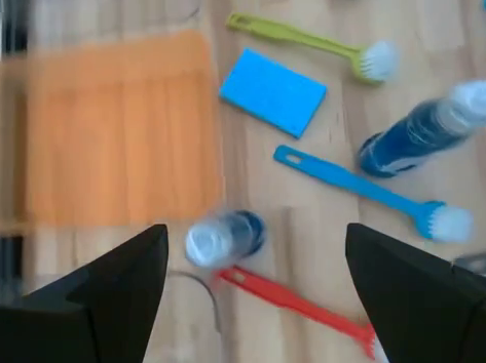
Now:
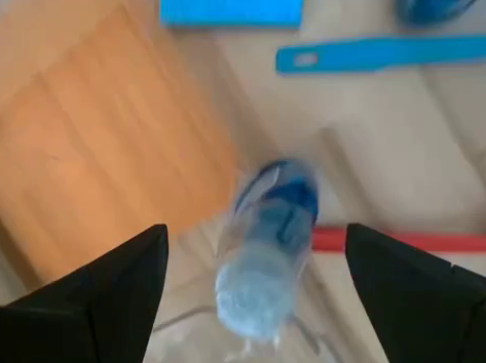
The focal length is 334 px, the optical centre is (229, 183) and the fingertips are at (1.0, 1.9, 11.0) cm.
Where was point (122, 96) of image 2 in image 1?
[168, 123]
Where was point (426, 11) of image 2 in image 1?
[369, 164]
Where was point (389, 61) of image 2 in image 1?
[343, 184]
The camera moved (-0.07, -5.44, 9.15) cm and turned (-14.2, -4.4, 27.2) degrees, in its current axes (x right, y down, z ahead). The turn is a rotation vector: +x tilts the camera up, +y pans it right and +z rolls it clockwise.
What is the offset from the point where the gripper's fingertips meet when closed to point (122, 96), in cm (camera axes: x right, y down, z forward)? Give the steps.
Match in image 1: (168, 123)
Lens distortion: small
Corrected for the turn = (168, 123) rotated by (14.2, 4.4, -27.2) degrees = (149, 68)
Disparity in y = 68 - 96 = -28 px
Pixels from centre = 68 - 183 = -115 px
Depth = (focal length * move down - pixels from centre * move ahead) / disparity = (334 * (-5.44) - (-115) * 9.15) / (-28) = (-1816.96 - (-1052.25)) / (-28) = -764.71 / (-28) = 27.3 cm
Right of the camera = (x - centre x) * depth / focal length = (122 - 229) * 27.3 / 334 = -8.7 cm
Down from the camera = (y - centre y) * depth / focal length = (96 - 183) * 27.3 / 334 = -7.1 cm
Offset = (right, down, depth) - fingertips = (-8.7, -7.1, 27.3) - (1.0, 1.9, 11.0) = (-9.7, -9.0, 16.3) cm
Between the fingers? no
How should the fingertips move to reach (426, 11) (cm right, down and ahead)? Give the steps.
Match in image 1: (369, 164)
Lens distortion: small
Corrected for the turn = (369, 164) rotated by (14.2, 4.4, -27.2) degrees = (363, 2)
Disparity in x = 363 - 426 = -63 px
Pixels from centre = 363 - 229 = 134 px
Depth = (focal length * move right - pixels from centre * move ahead) / disparity = (334 * (-0.07) - 134 * 9.15) / (-63) = (-23.38 - 1226.1) / (-63) = -1249.48 / (-63) = 19.8 cm
Right of the camera ~ 11.9 cm
Down from the camera ~ -10.4 cm
Offset = (right, down, depth) - fingertips = (11.9, -10.4, 19.8) - (1.0, 1.9, 11.0) = (10.9, -12.3, 8.8) cm
Between the fingers? no
